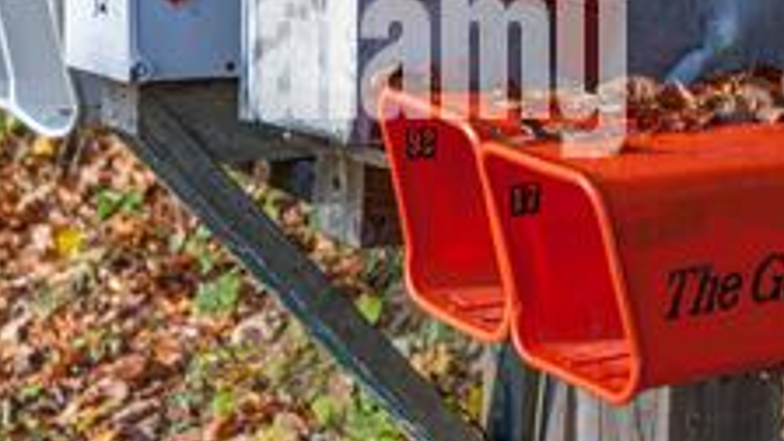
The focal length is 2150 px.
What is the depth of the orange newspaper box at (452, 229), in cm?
249.2
